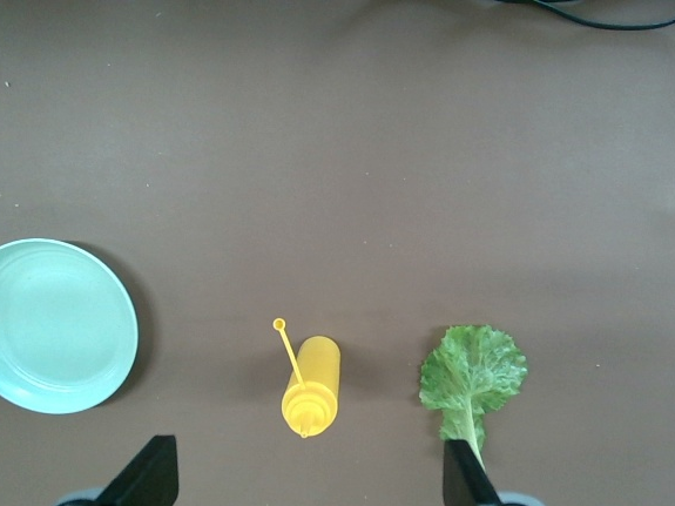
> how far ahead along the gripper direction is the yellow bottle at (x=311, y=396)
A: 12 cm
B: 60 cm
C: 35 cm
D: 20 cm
D
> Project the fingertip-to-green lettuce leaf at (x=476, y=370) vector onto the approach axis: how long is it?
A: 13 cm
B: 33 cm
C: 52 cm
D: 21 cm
B
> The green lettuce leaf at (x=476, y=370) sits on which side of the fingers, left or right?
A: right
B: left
A
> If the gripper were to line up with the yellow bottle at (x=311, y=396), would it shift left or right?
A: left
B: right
A
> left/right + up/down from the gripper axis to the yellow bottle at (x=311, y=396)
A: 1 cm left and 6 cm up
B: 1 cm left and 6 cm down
B
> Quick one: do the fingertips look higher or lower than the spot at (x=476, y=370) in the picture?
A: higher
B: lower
B
